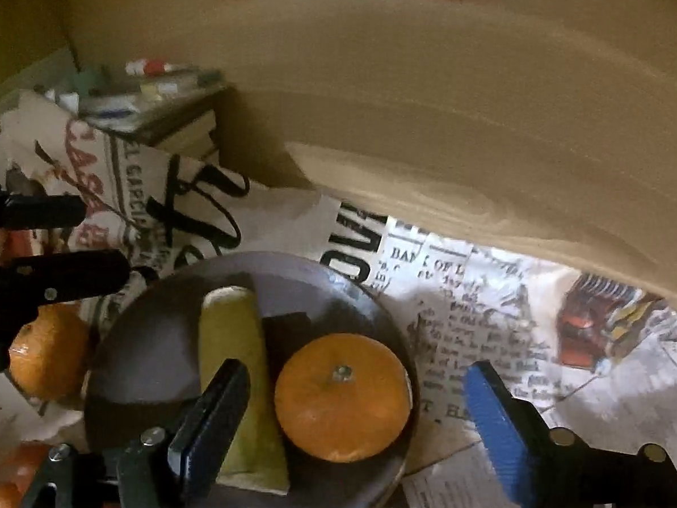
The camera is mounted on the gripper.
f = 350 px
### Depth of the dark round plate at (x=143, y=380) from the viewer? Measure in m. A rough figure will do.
The depth is 0.18 meters.

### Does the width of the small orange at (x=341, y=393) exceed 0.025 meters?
Yep

